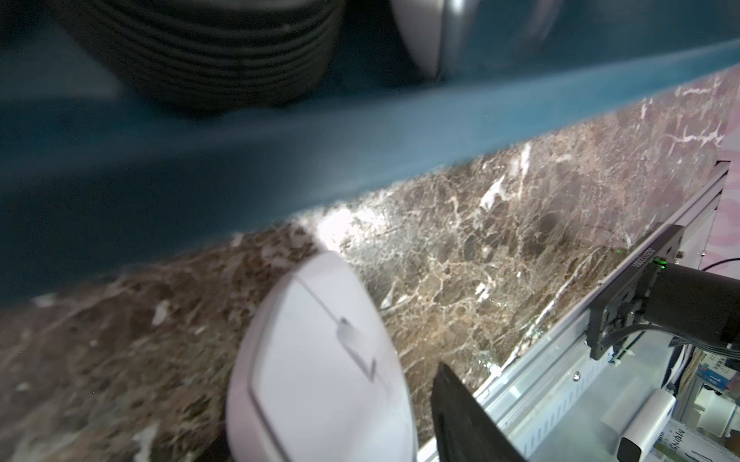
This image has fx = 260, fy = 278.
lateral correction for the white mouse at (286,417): Left: 0.8 inches.
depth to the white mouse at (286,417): 2.7 inches.
